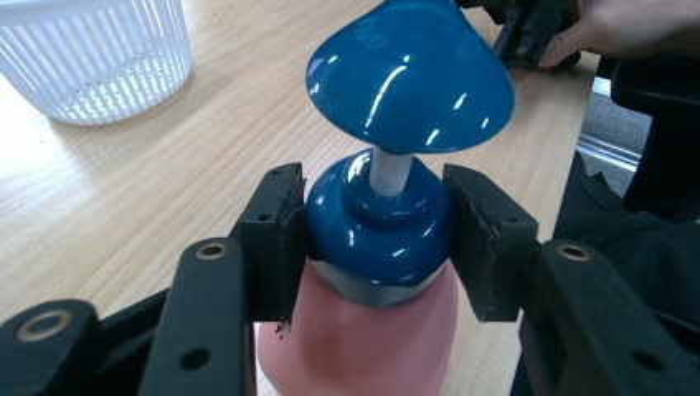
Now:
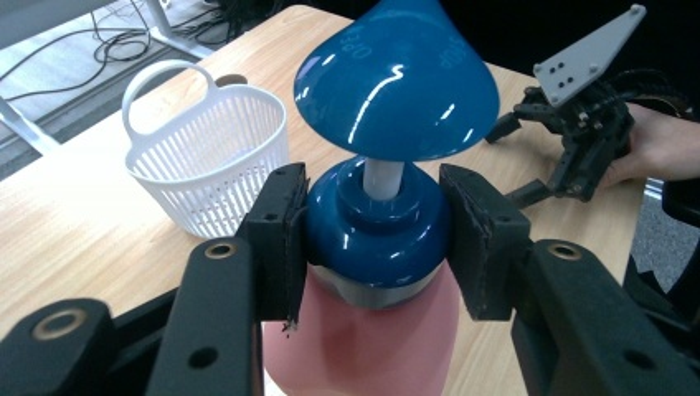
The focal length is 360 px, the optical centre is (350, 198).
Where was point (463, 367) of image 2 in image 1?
hidden
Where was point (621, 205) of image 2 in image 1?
[569, 97]
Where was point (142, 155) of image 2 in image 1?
out of view
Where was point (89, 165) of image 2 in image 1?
out of view
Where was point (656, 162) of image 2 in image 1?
[606, 21]
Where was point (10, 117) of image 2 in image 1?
out of view
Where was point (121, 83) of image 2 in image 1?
hidden
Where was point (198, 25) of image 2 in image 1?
out of view
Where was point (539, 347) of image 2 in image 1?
on the gripper
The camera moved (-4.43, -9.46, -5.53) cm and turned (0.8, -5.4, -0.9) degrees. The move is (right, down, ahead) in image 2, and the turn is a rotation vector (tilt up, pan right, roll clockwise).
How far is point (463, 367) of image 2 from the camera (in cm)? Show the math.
In image 1: hidden, so can't triangulate
Estimated depth ≈ 27.7 cm
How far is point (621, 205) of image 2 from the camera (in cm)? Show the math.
In image 1: (569, 97)
Lens distortion: small
Corrected for the turn = (569, 97) rotated by (-0.8, 5.4, 0.9) degrees = (619, 100)
Parallax in y = 100 − 205 = -105 px
Pixels from centre = 100 − 198 = -98 px
Depth = (focal length × move down − pixels from centre × move ahead) / parallax = (360 × (-9.46) − (-98) × (-5.53)) / (-105) = (-3405.6 − 541.94) / (-105) = -3947.54 / (-105) = 37.6 cm
